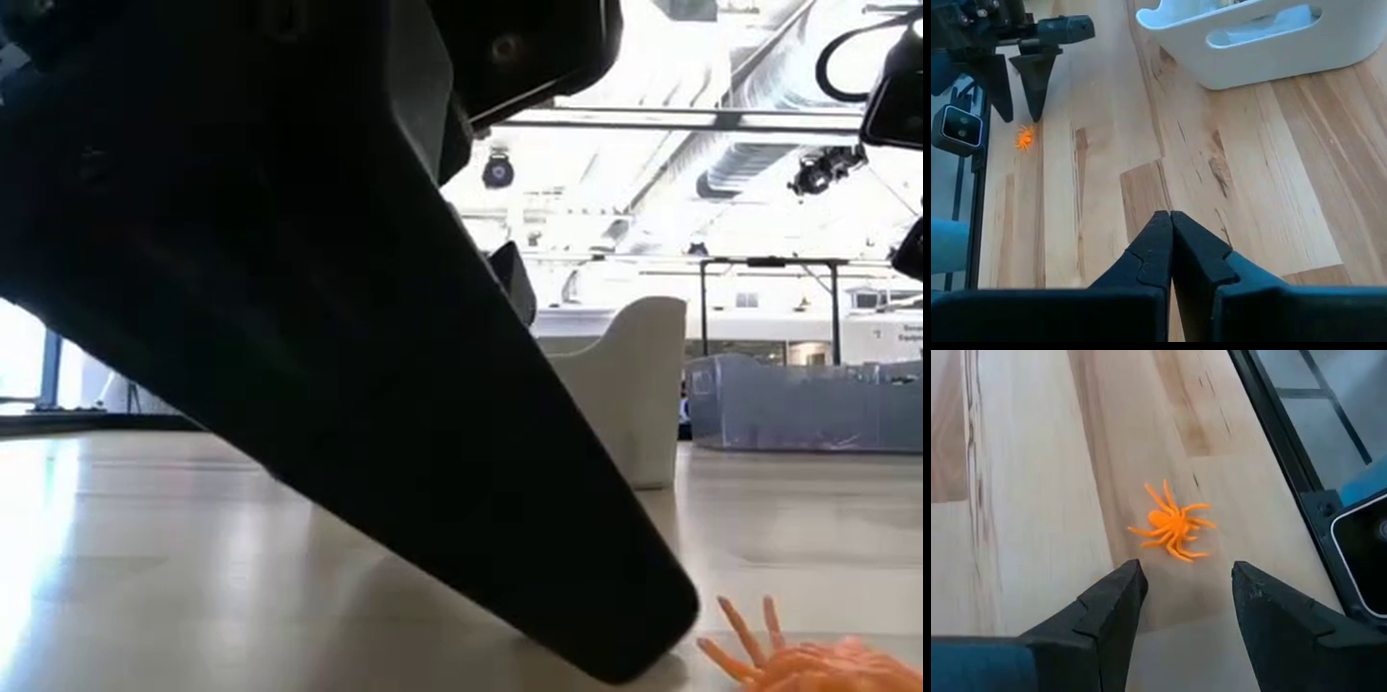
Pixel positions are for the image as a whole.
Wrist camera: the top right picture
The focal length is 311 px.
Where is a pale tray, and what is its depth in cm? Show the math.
Pixel: (1271, 39)
Edge pixels: (1160, 45), (1380, 45)
Apparent span = 1380 - 1160 = 220 px
Actual span ≈ 13.0 cm
Depth = focal length · actual span / apparent span = 311 · 13.0 / 220 = 18.4 cm
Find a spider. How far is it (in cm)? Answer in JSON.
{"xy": [1025, 138], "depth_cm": 34.4}
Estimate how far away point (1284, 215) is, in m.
0.187
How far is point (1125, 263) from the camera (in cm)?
6.8
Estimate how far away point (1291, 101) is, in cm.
20.5
